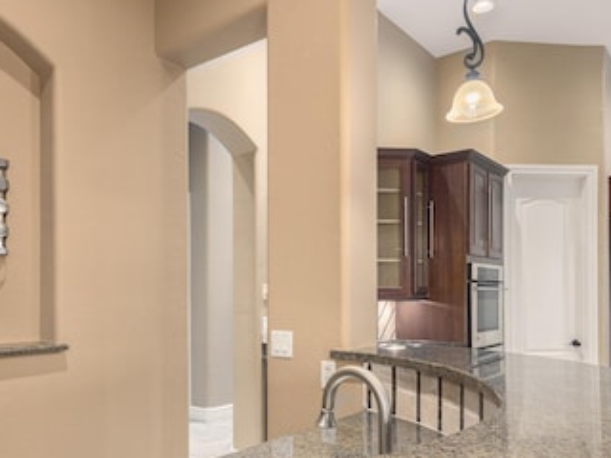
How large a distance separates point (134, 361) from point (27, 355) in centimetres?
53

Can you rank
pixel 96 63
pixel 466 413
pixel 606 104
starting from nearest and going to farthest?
1. pixel 466 413
2. pixel 96 63
3. pixel 606 104

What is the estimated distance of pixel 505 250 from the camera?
5119 mm

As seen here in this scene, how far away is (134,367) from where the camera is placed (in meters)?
2.61

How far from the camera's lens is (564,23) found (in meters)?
5.23

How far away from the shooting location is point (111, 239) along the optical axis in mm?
2571

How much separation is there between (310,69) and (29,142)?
1207mm

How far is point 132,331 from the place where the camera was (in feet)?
8.61

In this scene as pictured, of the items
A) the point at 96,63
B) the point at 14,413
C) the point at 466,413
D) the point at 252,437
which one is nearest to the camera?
the point at 466,413

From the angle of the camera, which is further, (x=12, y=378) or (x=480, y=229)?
(x=480, y=229)

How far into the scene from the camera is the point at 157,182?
2830 mm

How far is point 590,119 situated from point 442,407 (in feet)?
15.0

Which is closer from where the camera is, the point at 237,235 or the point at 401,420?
the point at 401,420

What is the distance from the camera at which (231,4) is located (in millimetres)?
2611

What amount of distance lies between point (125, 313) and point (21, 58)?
116cm

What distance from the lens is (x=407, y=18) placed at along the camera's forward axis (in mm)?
5049

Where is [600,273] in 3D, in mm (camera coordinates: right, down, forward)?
(2651, 433, 5457)

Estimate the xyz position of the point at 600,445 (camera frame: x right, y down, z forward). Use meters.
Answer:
(0.43, 0.32, 0.86)

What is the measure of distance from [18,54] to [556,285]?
189 inches

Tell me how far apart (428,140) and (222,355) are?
2.87m

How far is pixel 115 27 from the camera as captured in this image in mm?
2744

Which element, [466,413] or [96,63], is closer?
[466,413]

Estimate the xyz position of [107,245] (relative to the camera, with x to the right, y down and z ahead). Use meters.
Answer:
(-0.89, 0.08, 2.55)
